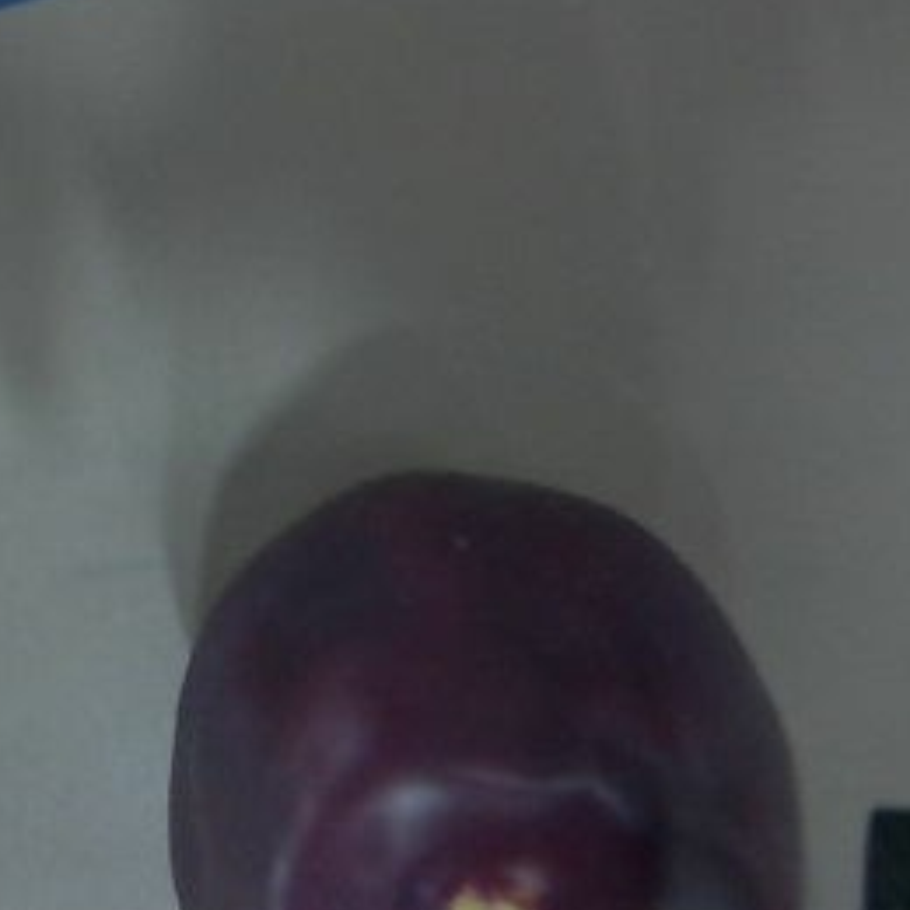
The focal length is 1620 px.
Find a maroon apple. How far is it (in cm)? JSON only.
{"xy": [484, 813], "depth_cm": 16.8}
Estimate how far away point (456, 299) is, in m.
0.22
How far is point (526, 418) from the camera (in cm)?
22.1
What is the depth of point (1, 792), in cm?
23.6
